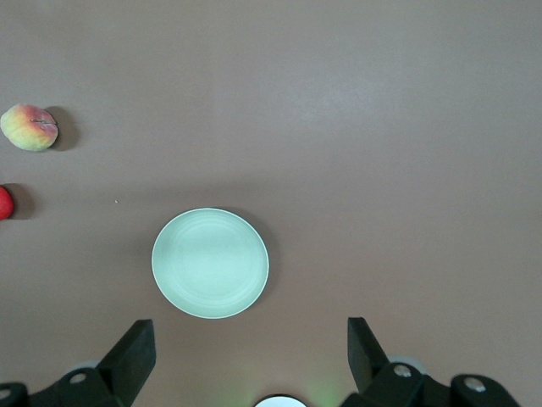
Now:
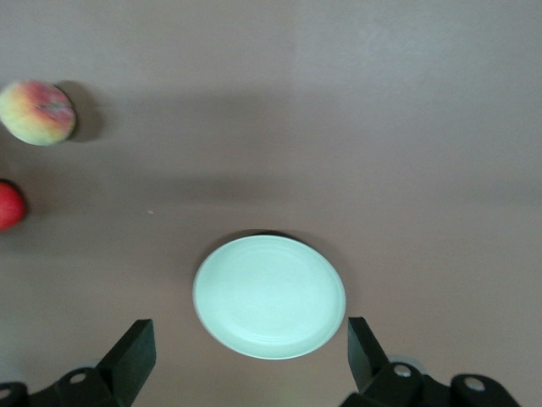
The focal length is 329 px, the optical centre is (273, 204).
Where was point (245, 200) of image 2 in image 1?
[187, 186]
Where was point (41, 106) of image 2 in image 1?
[34, 120]
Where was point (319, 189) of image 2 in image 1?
[240, 172]
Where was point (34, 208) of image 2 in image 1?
[20, 204]
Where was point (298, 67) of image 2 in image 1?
[216, 87]
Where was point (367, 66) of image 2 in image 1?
[261, 84]
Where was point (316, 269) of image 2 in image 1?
[245, 235]
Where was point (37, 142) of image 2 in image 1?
[29, 148]
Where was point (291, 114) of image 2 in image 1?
[215, 119]
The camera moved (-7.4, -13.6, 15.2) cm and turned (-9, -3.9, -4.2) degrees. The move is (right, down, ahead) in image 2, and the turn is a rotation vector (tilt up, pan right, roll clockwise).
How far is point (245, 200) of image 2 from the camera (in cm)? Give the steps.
Match in image 1: (187, 186)
Lens distortion: small
With the camera's turn undone = (187, 186) rotated by (9, 3.9, 4.2) degrees = (212, 128)
Disparity in y = 128 - 200 = -72 px
Pixels from centre = 128 - 204 = -76 px
Depth = (focal length * move down - pixels from centre * move ahead) / disparity = (329 * (-13.6) - (-76) * 15.2) / (-72) = (-4474.4 - (-1155.2)) / (-72) = -3319.2 / (-72) = 46.1 cm
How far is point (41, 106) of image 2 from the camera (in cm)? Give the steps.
Match in image 1: (34, 120)
Lens distortion: small
With the camera's turn undone = (34, 120) rotated by (9, 3.9, 4.2) degrees = (63, 50)
Disparity in y = 50 - 106 = -56 px
Pixels from centre = 50 - 204 = -154 px
Depth = (focal length * move down - pixels from centre * move ahead) / disparity = (329 * (-13.6) - (-154) * 15.2) / (-56) = (-4474.4 - (-2340.8)) / (-56) = -2133.6 / (-56) = 38.1 cm
